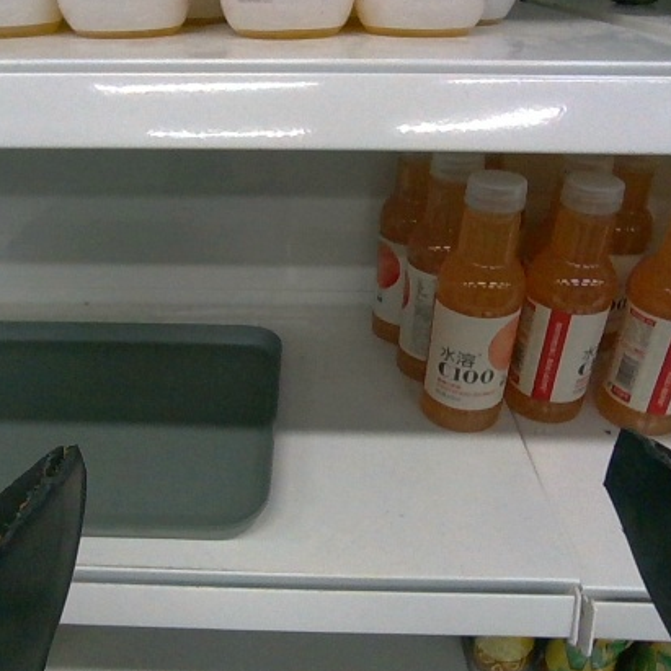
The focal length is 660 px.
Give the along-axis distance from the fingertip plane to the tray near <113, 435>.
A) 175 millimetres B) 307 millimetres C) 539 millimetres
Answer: B) 307 millimetres
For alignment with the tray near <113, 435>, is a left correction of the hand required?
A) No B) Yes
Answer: B) Yes
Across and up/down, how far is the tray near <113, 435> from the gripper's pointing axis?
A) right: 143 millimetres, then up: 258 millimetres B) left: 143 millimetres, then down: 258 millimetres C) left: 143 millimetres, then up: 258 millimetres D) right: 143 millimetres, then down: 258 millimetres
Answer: B) left: 143 millimetres, then down: 258 millimetres
